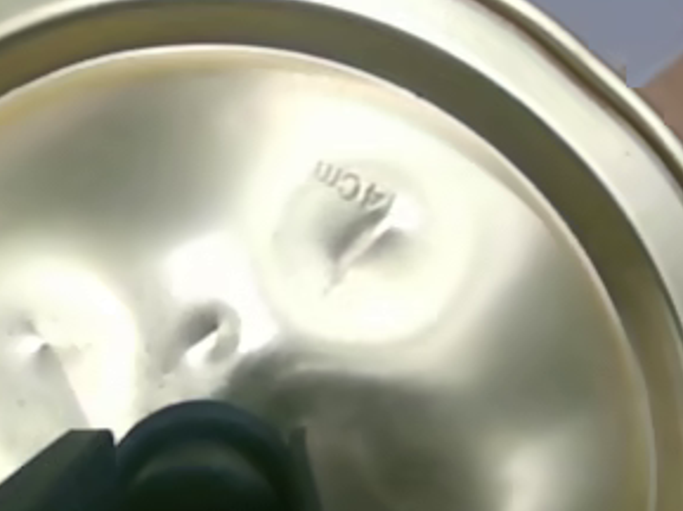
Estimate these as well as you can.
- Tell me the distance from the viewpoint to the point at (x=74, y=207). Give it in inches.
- Approximately 5.8 inches.
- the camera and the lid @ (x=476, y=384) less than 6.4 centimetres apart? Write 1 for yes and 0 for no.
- 0
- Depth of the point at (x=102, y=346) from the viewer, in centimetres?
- About 14.6 centimetres from the camera.
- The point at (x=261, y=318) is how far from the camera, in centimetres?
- Roughly 14.7 centimetres from the viewpoint.
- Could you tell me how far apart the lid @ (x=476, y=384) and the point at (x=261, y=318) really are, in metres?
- About 0.035 metres, straight-line.
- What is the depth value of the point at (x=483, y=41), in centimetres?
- It's 14.3 centimetres away.
